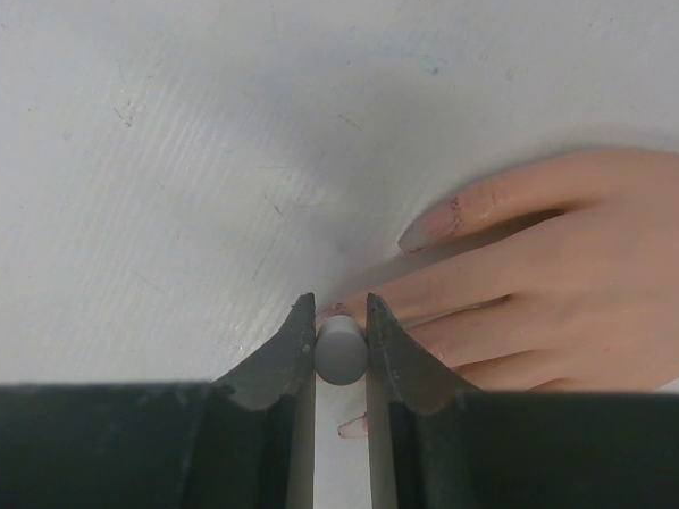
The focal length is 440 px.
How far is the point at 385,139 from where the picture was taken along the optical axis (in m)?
0.168

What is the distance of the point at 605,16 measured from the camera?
0.158 meters

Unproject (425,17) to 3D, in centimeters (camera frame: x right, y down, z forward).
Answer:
(3.1, -8.7, 16.1)

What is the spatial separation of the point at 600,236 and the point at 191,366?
16.0 centimetres

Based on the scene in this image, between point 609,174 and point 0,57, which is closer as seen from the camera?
point 609,174

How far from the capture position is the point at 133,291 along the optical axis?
0.180 m

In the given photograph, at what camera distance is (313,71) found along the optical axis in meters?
0.165

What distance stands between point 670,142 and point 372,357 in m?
0.149

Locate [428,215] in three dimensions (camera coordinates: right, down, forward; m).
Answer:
(0.034, -0.015, 0.167)

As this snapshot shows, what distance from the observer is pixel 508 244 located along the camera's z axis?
14.7 cm

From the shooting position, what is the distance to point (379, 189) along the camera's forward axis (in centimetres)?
17.0

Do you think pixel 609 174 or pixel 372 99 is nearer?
pixel 609 174

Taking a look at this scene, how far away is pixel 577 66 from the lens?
16.1cm

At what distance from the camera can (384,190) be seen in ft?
0.559

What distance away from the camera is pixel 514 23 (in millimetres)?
160

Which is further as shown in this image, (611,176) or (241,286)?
(241,286)

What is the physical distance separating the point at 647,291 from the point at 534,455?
5.21 inches

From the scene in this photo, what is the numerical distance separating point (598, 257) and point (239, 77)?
140 mm

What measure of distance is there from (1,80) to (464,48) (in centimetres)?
17.5

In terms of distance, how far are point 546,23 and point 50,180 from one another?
0.198m

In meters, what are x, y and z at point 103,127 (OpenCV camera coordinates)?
(-0.090, -0.049, 0.170)
